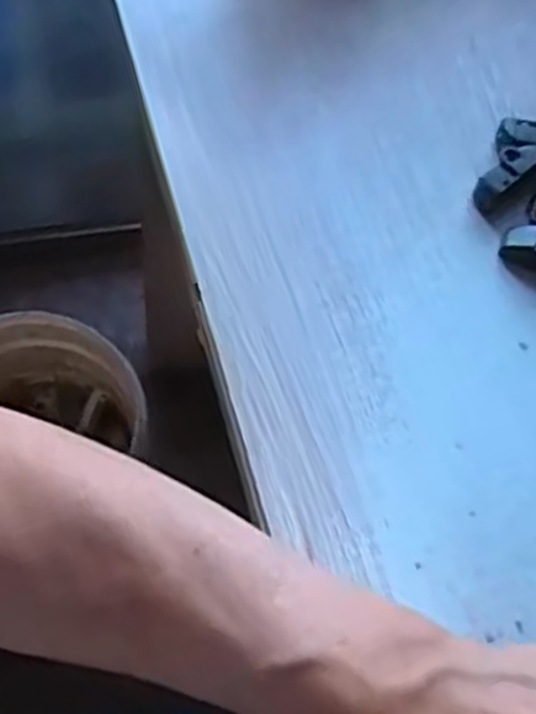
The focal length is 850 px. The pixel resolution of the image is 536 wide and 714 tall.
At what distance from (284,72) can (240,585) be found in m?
0.32

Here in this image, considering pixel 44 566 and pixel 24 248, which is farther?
pixel 24 248

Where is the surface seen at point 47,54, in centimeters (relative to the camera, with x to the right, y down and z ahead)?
(-33.2, -45.5, 124.6)

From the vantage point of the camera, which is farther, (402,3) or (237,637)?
(402,3)

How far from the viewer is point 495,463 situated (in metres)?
0.39

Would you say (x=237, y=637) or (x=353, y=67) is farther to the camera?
(x=353, y=67)

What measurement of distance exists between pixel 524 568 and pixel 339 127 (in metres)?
0.26

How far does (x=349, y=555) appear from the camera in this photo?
0.37m

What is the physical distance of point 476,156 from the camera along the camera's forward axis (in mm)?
470

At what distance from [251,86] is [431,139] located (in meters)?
0.11

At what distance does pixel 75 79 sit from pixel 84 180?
0.19 metres

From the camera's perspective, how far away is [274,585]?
31.4 centimetres

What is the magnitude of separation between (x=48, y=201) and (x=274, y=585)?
123.7cm

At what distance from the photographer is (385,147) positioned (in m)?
0.47

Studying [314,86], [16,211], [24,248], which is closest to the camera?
[314,86]

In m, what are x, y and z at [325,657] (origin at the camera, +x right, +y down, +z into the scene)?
(0.020, 0.103, 0.296)

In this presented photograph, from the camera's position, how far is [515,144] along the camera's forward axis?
1.489ft

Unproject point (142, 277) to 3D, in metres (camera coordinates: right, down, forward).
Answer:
(-0.187, -0.118, 1.245)

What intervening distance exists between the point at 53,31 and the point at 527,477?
42.16 inches

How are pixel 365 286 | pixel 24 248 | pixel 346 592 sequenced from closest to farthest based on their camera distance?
pixel 346 592, pixel 365 286, pixel 24 248

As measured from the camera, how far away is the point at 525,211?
0.44 meters

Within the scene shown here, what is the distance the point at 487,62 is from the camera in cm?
50.4

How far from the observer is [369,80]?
0.50 meters
